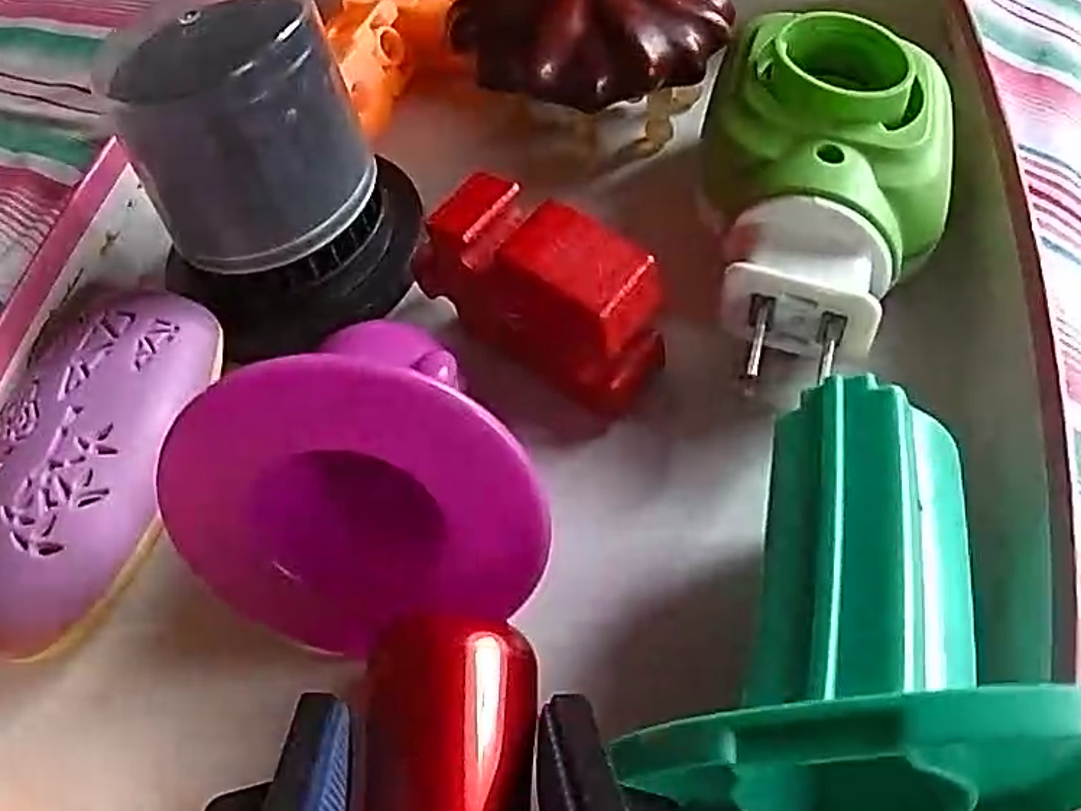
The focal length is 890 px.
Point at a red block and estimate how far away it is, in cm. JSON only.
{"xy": [557, 291], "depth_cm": 13.5}
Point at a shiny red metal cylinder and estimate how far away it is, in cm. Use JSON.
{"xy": [448, 777], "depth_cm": 10.8}
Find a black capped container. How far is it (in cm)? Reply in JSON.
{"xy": [246, 139], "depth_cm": 13.6}
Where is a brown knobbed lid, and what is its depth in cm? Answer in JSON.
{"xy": [586, 9], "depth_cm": 16.2}
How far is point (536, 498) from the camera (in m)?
0.117
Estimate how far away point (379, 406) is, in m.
0.110
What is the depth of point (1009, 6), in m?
0.202
